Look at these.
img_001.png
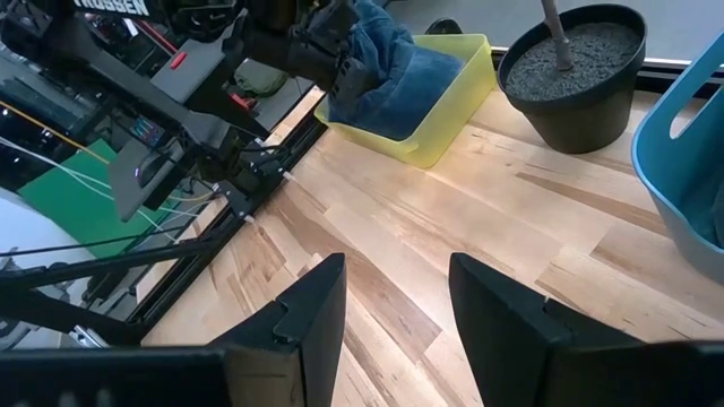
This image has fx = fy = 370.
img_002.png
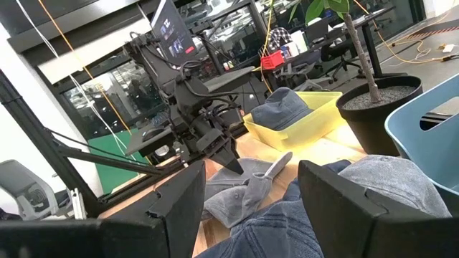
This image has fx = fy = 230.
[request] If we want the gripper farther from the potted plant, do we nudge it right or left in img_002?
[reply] left
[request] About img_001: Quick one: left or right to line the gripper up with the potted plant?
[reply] right
